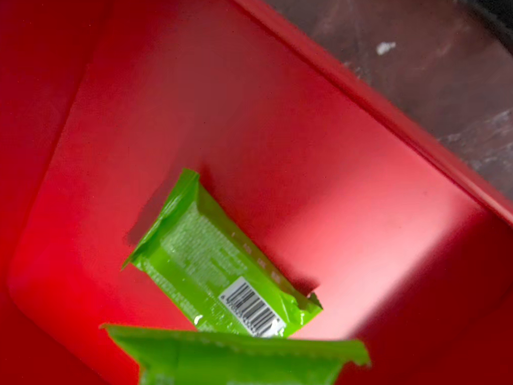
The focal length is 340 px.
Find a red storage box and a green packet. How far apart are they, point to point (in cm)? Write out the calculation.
Red storage box: at (134, 71), depth ≈ 13.6 cm
Green packet: at (198, 256), depth ≈ 14.6 cm
Gap in the image plane ≈ 7.4 cm
Depth gap = 14.6 - 13.6 = 1.0 cm
Straight-line distance = sqrt(gap in the image plane^2 + depth gap^2) = sqrt(7.4^2 + 1.0^2) = 7.5 cm
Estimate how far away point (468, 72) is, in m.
0.11
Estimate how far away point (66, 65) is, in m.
0.13
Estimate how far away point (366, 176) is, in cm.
12.8
